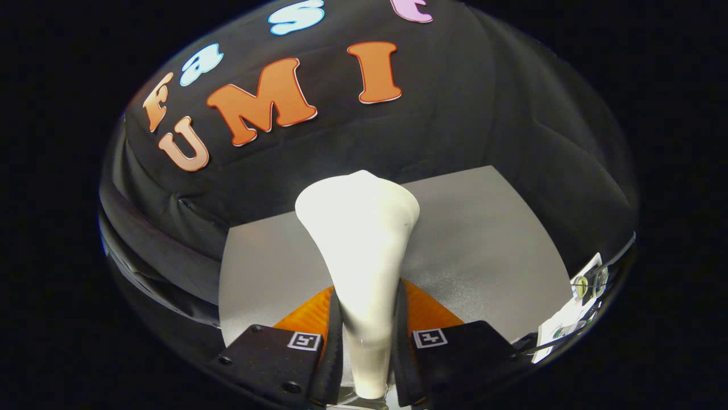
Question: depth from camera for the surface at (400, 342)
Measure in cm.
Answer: About 6.5 cm from the camera.

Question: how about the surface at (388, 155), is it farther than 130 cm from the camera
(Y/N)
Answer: N.

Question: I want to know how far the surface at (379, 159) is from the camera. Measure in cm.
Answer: Somewhere near 81.1 cm.

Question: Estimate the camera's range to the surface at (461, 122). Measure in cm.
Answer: Around 70.3 cm.

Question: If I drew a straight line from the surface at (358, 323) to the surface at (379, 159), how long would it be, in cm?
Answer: About 79.1 cm, straight-line.

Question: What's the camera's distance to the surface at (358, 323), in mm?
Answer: Around 105 mm.

